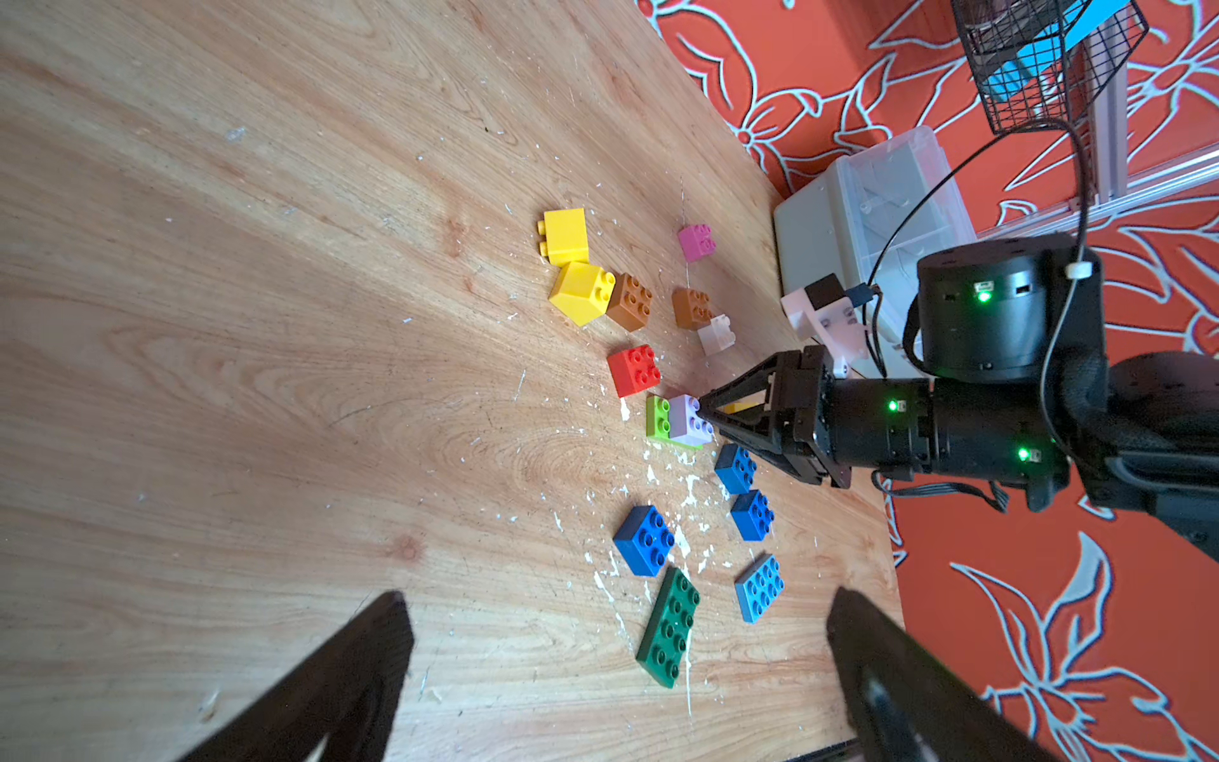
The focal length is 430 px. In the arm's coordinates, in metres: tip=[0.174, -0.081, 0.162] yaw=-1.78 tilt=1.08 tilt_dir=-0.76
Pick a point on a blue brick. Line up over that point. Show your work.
Blue brick: at (645, 538)
Going straight down, the gripper lands at: (384, 579)
Error right in the picture: about 0.158 m
Error up in the picture: about 0.019 m
Picture right, in the arm's axes = (cos(yaw), sin(yaw)) = (cos(-1.78), sin(-1.78)) = (-0.208, -0.978)
Picture up, in the arm's axes = (-sin(yaw), cos(yaw)) = (0.978, -0.208)
Move = error right * picture right + error up * picture up = 0.158 * (-0.208, -0.978) + 0.019 * (0.978, -0.208) = (-0.014, -0.158) m
New position = tip + move = (0.174, -0.081) + (-0.014, -0.158) = (0.160, -0.239) m
Length of the move = sqrt((-0.014)^2 + (-0.158)^2) = 0.159 m
Lined up before the move (within 0.02 m)? 0.159 >= 0.02, so no
